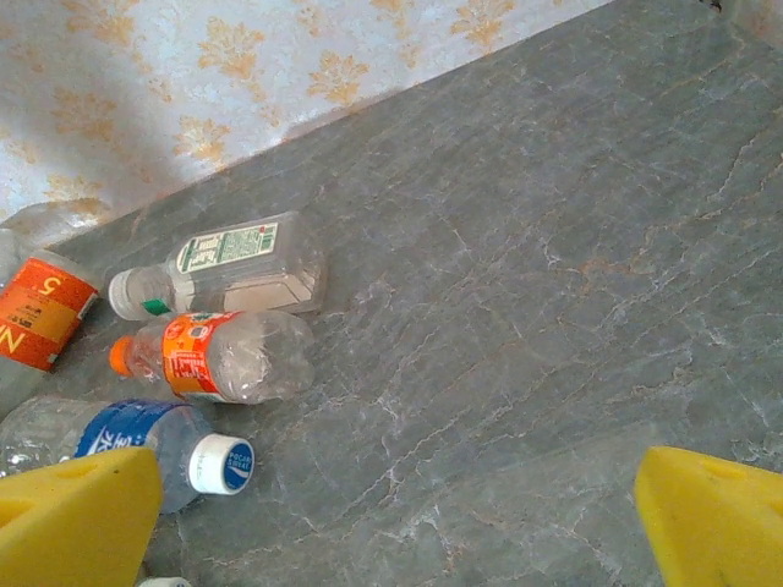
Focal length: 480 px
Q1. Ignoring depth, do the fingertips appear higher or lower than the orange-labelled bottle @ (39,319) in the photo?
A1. In the photo, the fingertips appear lower than the orange-labelled bottle @ (39,319).

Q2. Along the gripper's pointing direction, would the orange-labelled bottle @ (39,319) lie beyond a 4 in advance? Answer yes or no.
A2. Yes.

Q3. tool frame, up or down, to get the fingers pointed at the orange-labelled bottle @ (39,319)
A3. Go down.

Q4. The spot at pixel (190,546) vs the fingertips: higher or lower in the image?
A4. The spot at pixel (190,546) is lower in the image.

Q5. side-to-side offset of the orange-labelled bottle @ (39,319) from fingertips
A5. My estimate is 11.0 in left.

